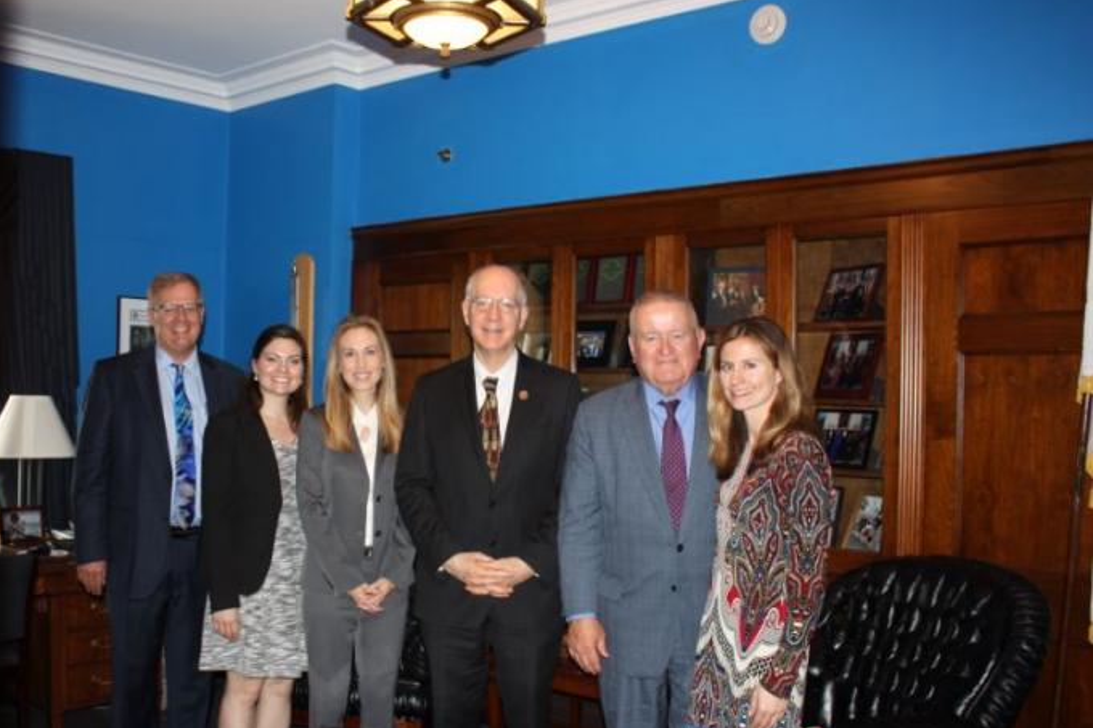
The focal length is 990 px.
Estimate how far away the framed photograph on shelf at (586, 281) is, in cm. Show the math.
Edges: (586, 257), (586, 303)
True size ~ 21.3 cm
Size in pixels = 303 - 257 = 46 px
Depth = focal length * true size / size in pixels = 990 * 21.3 / 46 = 458.4 cm
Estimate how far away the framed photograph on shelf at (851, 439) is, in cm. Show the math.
Edges: (816, 420), (878, 420)
True size ~ 23.9 cm
Size in pixels = 878 - 816 = 62 px
Depth = focal length * true size / size in pixels = 990 * 23.9 / 62 = 381.6 cm
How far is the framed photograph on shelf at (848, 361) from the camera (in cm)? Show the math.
Edges: (820, 365), (880, 365)
True size ~ 22.8 cm
Size in pixels = 880 - 820 = 60 px
Depth = focal length * true size / size in pixels = 990 * 22.8 / 60 = 376.2 cm
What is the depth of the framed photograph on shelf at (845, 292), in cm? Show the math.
Edges: (814, 310), (883, 309)
True size ~ 26.4 cm
Size in pixels = sqrt((883 - 814)**2 + (310 - 309)**2) = 69 px
Depth = focal length * true size / size in pixels = 990 * 26.4 / 69 = 378.8 cm
